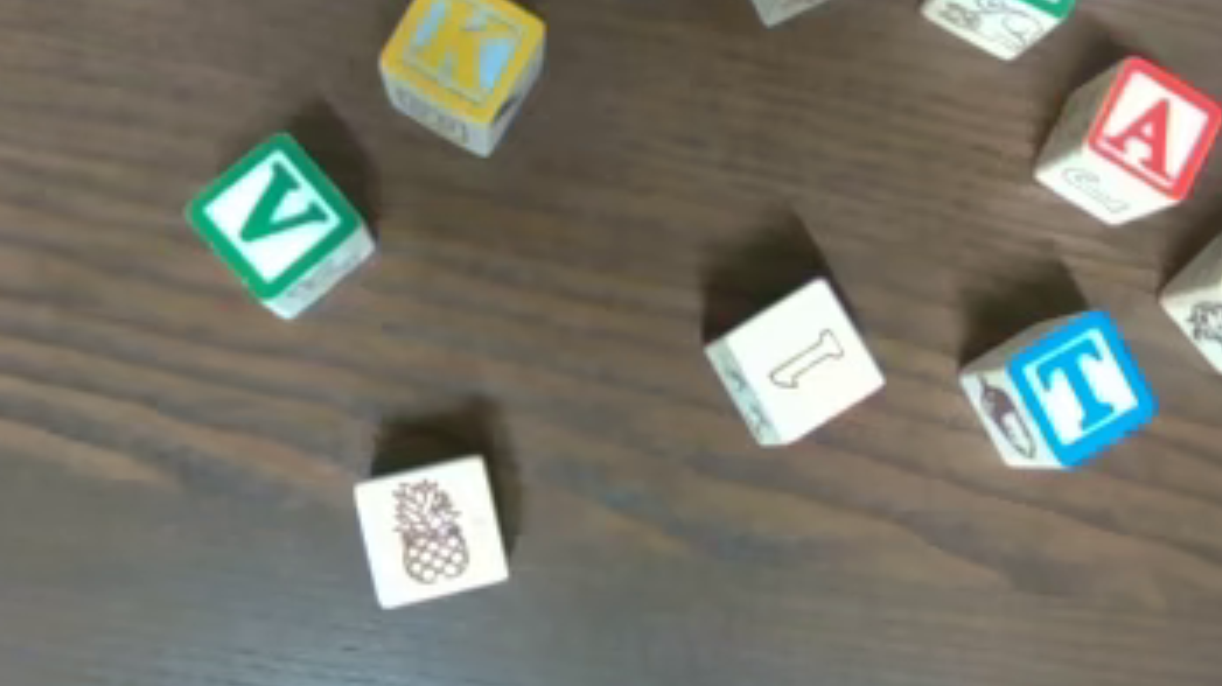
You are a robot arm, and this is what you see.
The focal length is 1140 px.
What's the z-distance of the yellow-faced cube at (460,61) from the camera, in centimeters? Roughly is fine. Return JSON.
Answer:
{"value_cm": 27}
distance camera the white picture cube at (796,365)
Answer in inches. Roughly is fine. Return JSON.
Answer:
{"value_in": 11}
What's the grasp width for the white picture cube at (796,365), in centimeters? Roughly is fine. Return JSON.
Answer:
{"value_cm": 3}
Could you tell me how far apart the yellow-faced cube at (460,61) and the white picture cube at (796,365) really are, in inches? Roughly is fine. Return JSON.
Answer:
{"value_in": 4}
